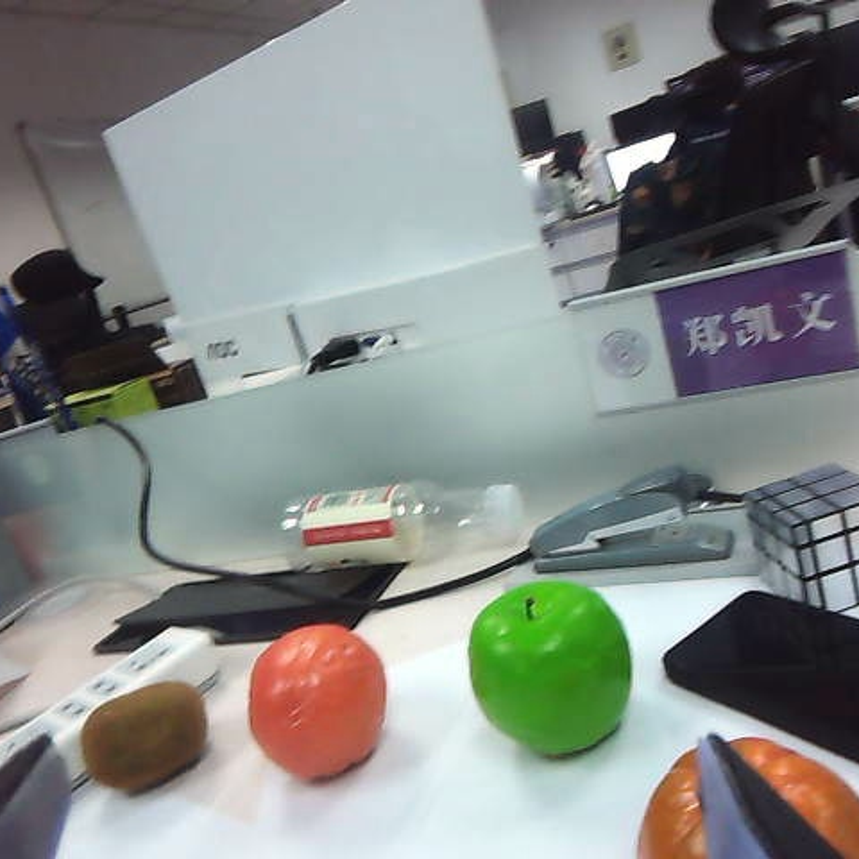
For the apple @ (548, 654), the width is 8 cm.
